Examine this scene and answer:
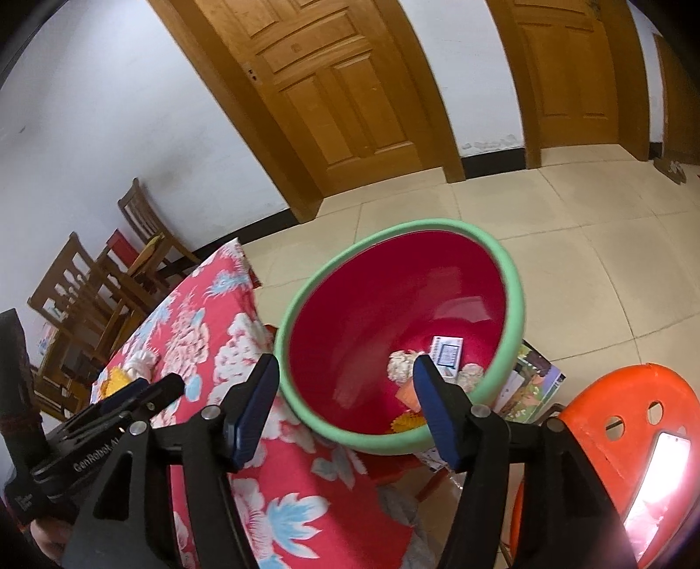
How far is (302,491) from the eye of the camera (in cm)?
14.8

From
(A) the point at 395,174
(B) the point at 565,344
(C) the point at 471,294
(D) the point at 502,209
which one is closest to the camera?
(C) the point at 471,294

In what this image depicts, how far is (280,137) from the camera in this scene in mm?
1328

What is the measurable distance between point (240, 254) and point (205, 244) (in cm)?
170.4

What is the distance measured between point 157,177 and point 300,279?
1325 mm

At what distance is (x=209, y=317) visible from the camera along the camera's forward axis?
0.340 metres

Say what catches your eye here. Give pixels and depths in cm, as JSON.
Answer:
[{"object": "bin", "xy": [509, 280], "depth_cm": 18.3}, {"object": "small box", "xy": [446, 352], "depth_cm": 40.1}]

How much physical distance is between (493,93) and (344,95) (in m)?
0.751

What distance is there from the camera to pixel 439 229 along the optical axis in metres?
0.279

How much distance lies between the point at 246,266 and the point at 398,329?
0.279 metres

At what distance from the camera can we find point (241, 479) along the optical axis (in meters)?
0.169

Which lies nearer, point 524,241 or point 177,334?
point 177,334

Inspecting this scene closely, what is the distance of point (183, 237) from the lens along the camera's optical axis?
183.1cm

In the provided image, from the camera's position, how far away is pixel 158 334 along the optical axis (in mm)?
395

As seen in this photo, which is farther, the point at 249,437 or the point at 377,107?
the point at 377,107

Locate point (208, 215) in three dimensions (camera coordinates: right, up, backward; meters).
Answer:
(-0.976, 0.522, -1.647)

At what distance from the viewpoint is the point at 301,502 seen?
142 millimetres

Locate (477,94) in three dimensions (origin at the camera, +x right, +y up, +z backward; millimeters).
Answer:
(565, 855, -842)
